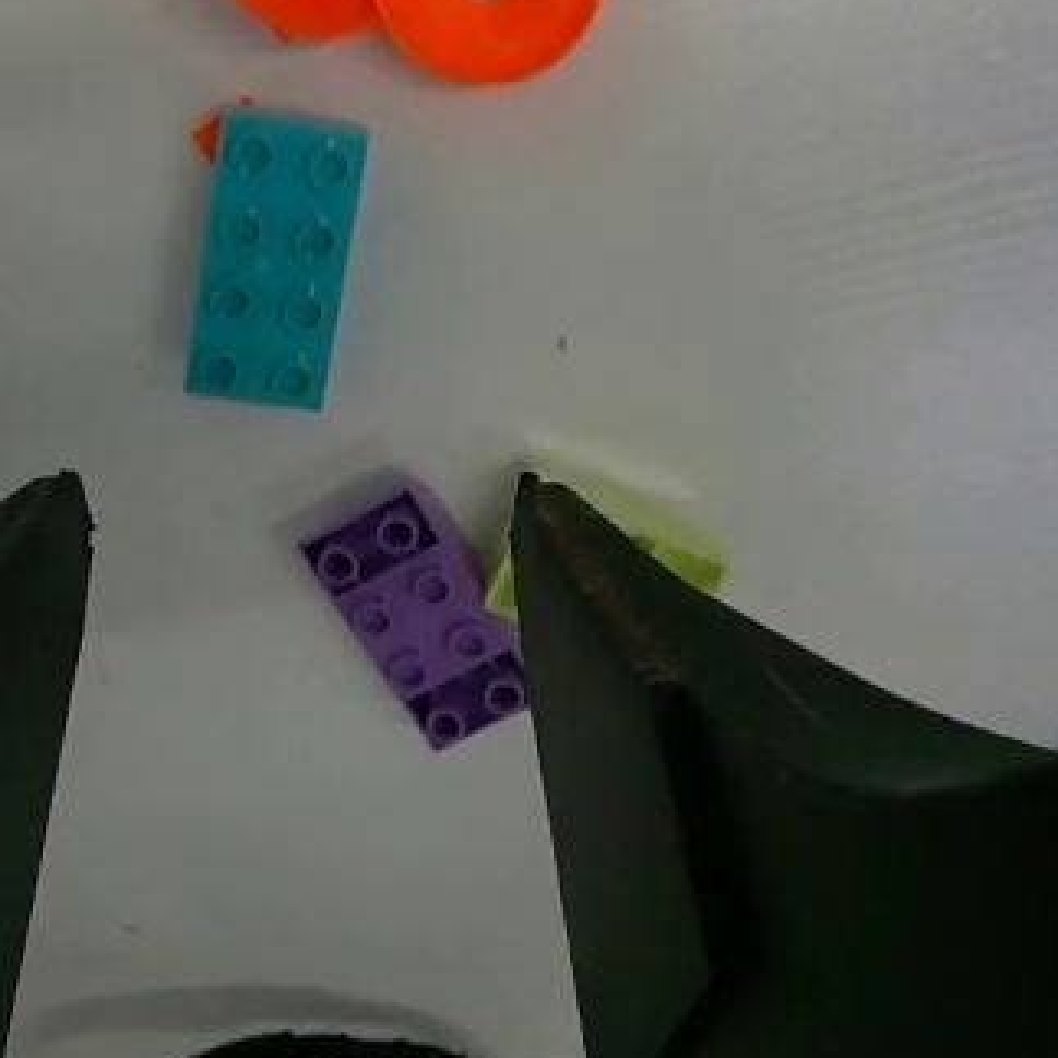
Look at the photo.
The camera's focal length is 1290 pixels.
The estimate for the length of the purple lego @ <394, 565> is 5.9 centimeters.
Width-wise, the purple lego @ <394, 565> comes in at 3.1 centimeters.
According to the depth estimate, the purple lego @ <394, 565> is 29.4 centimeters from the camera.
